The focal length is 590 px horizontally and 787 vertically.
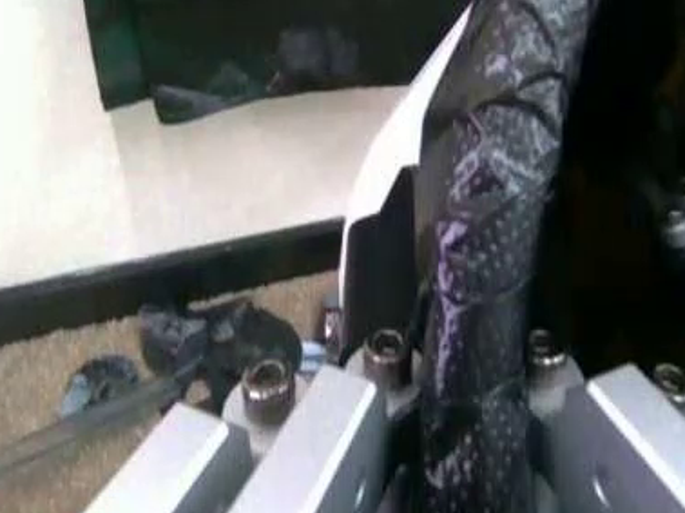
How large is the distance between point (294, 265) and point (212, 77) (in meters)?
0.23

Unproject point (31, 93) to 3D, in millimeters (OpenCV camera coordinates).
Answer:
(-210, -83, 404)

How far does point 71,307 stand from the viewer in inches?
20.45

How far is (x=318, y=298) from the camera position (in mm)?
597

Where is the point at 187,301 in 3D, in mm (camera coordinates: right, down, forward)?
(-144, 31, 564)

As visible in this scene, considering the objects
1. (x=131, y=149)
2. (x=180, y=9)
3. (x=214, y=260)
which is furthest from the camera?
(x=214, y=260)

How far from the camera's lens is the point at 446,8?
404 millimetres

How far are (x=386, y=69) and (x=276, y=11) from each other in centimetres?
8.9

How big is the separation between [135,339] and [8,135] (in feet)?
0.58

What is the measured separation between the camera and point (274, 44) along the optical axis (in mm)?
396

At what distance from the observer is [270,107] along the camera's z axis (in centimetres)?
48.1

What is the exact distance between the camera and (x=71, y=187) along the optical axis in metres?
0.46

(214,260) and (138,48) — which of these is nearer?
(138,48)

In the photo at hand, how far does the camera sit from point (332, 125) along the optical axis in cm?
51.5

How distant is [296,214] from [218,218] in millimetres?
74

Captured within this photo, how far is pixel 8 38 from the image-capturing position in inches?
14.76

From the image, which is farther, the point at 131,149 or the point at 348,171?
the point at 348,171
